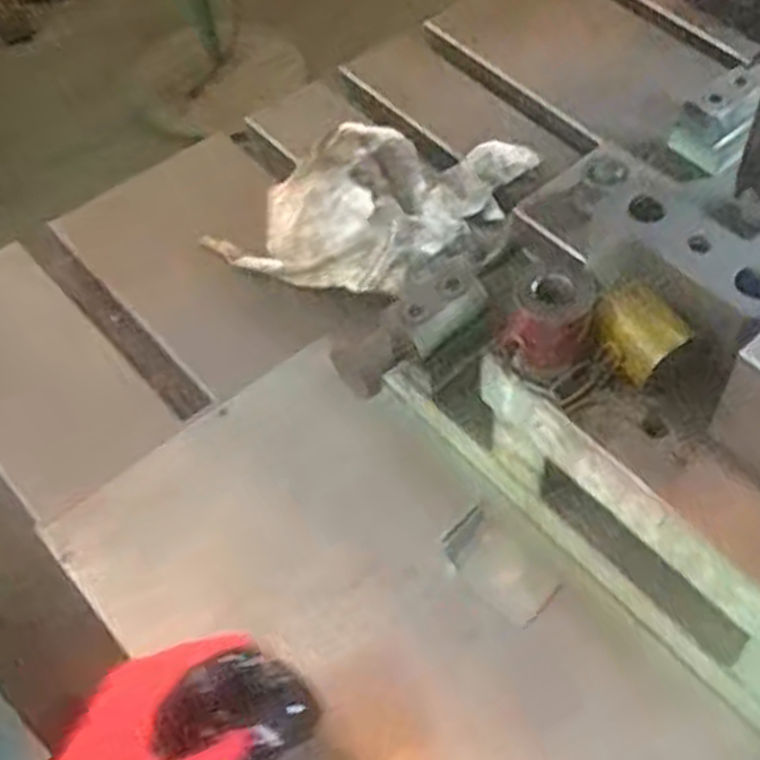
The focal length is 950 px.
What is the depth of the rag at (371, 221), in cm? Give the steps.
Edges: (202, 240), (541, 162)
Actual size ≈ 25.7 cm
Size in the image = √((541 − 202)² + (240 − 162)²) = 348 px
Distance from the camera = focal length × actual size / size in the image = 950 × 25.7 / 348 = 70.2 cm
